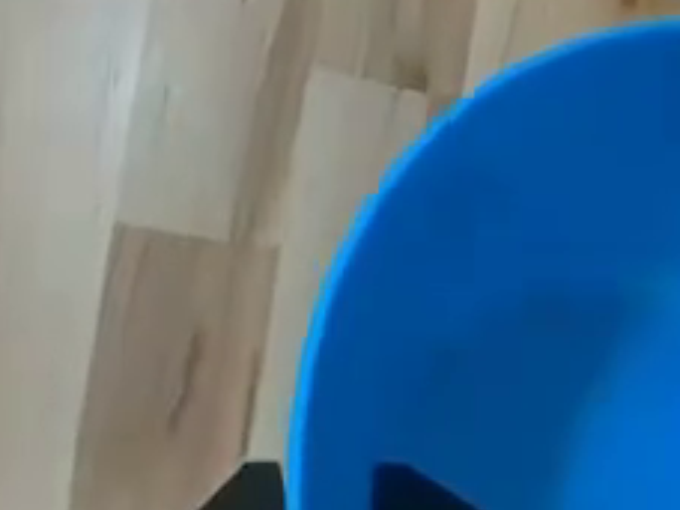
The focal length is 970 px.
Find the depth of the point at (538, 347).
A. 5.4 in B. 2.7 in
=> A
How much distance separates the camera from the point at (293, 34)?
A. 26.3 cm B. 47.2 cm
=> A
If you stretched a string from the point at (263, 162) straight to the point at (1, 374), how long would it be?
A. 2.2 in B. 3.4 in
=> B
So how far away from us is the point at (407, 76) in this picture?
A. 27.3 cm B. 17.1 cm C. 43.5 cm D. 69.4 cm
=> A
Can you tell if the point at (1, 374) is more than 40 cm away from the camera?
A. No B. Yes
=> A
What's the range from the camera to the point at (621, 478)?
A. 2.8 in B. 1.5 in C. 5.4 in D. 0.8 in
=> C
